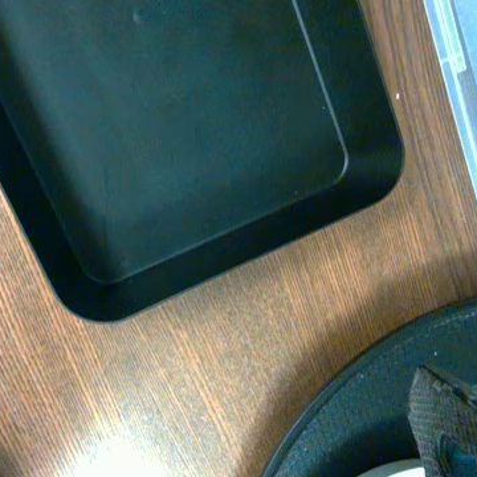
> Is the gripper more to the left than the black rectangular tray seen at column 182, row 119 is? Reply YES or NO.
NO
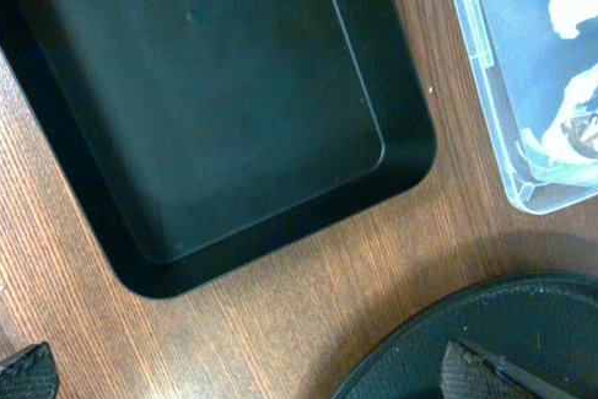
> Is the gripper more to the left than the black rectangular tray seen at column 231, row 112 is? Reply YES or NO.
NO
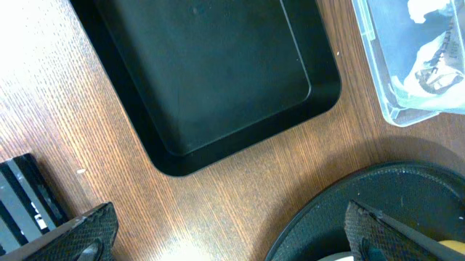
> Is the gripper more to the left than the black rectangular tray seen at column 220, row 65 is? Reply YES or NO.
NO
